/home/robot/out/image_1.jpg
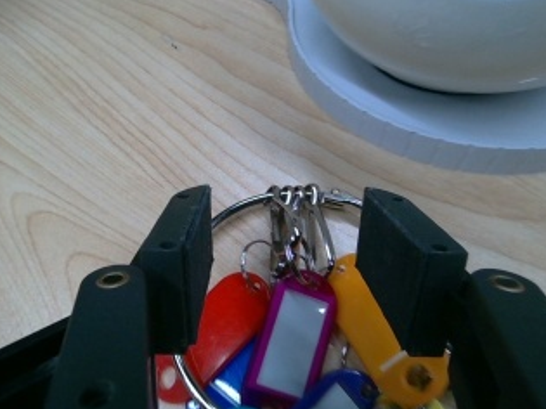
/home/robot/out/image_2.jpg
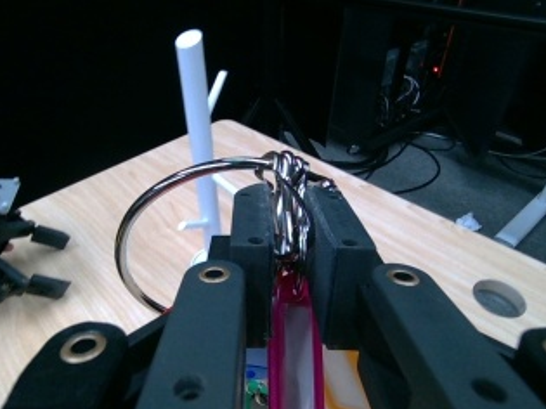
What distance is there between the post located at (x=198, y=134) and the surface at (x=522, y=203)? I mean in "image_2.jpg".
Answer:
about 162 centimetres
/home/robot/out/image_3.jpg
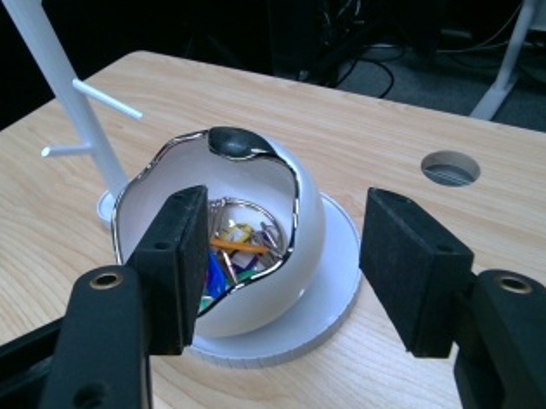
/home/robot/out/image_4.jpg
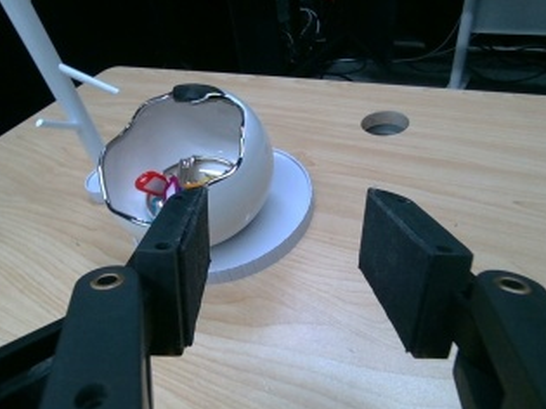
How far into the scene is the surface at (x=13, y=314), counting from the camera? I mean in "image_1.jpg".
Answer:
about 13 centimetres
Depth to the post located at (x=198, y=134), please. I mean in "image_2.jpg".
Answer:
about 31 centimetres
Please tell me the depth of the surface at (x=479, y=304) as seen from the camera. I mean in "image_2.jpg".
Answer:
about 40 centimetres
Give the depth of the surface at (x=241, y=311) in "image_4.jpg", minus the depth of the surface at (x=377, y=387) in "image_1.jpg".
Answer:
17 centimetres
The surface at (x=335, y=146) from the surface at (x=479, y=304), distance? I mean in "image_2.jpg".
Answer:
about 146 centimetres
